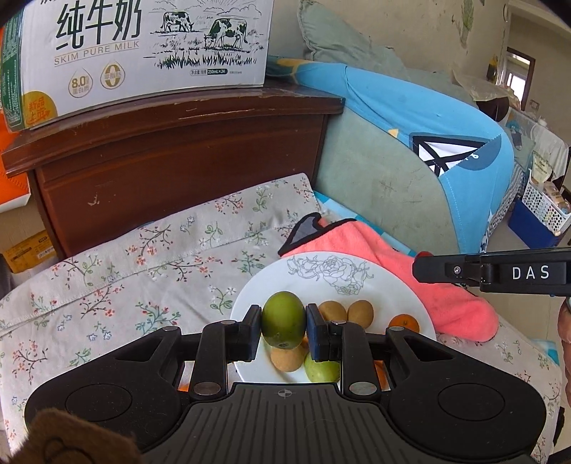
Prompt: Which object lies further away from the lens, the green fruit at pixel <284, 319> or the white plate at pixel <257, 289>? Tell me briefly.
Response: My answer is the white plate.

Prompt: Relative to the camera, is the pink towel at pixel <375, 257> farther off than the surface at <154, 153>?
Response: Yes

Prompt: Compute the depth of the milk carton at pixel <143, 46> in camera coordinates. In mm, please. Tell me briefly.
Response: 213 millimetres or so.

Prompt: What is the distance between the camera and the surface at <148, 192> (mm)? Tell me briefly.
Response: About 290 millimetres from the camera.

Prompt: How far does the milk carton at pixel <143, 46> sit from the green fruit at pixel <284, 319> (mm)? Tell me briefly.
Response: It comes to 329 millimetres.

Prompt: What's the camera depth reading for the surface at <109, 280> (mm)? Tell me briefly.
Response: 254 millimetres from the camera.

